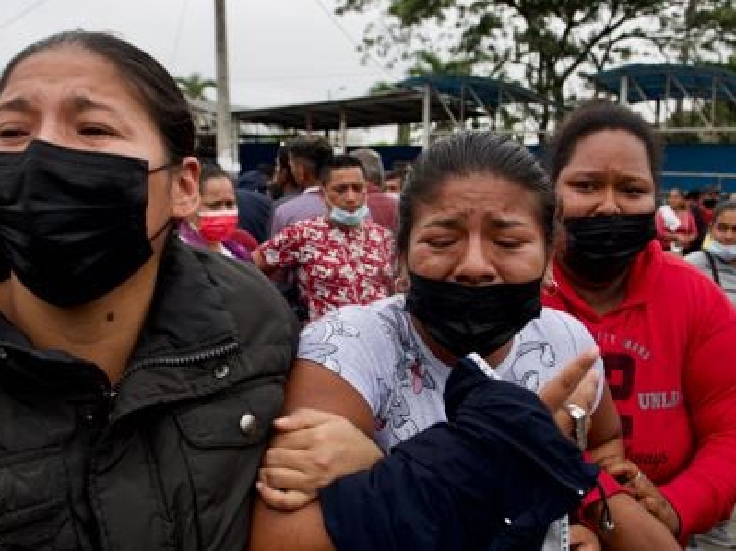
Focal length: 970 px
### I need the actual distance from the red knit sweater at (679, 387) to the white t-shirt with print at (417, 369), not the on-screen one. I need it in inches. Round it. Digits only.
18

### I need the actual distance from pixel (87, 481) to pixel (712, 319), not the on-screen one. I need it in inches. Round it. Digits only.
38

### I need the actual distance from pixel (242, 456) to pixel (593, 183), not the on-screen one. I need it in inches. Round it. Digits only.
30

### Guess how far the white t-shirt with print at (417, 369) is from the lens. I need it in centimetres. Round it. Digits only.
123

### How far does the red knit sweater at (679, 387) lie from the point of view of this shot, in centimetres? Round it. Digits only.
146

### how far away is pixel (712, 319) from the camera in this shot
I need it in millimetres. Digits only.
1484

